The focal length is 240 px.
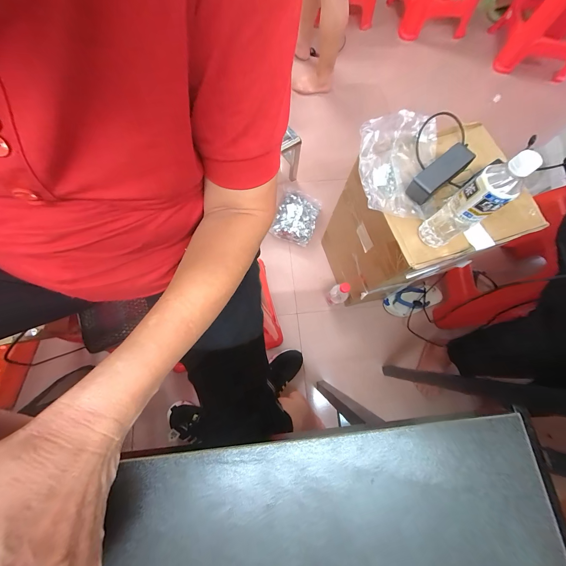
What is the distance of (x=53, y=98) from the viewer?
0.135 meters

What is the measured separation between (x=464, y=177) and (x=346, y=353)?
669 millimetres

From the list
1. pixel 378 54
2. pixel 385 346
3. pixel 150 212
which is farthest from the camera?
pixel 378 54

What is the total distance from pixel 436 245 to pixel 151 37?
1.851 feet

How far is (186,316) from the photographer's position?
186 millimetres

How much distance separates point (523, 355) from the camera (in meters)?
0.529

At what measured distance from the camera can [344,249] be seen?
0.779m

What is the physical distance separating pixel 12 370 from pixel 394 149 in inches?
52.98

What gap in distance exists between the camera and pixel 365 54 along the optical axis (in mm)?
1587

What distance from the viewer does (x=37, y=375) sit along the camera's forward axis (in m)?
0.854

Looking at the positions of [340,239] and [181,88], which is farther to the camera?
[340,239]

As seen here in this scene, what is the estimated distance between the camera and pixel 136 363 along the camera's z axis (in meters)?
0.157

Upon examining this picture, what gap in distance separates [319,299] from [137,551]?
85.2 centimetres

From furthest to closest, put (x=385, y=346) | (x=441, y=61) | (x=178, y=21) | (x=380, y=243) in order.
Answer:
(x=441, y=61)
(x=385, y=346)
(x=380, y=243)
(x=178, y=21)

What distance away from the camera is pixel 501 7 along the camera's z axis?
125.3 centimetres

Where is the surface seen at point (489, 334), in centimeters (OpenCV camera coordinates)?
(52.5, 13.1, 61.2)

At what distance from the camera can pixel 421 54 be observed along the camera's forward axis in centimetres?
145.1

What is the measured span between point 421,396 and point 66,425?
39.12 inches

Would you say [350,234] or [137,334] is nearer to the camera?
[137,334]

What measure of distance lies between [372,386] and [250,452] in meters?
0.831

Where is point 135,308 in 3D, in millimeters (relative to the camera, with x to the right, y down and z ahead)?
(-271, 47, 443)

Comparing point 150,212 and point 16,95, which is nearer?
point 16,95

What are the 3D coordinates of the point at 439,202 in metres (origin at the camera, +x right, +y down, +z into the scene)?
(0.354, -0.181, 0.545)
